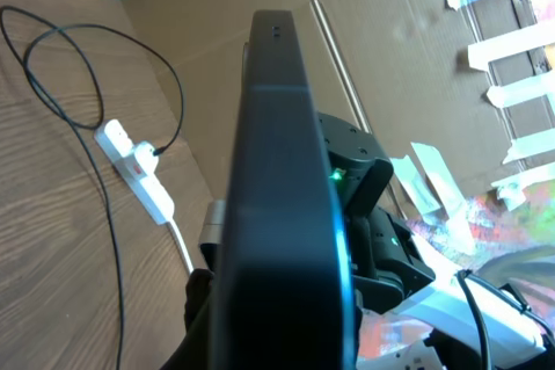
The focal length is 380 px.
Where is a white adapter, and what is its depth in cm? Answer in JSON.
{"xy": [134, 160], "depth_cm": 62.1}
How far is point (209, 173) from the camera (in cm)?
102.2
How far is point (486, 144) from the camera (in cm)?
90.9
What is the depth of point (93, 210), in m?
0.539
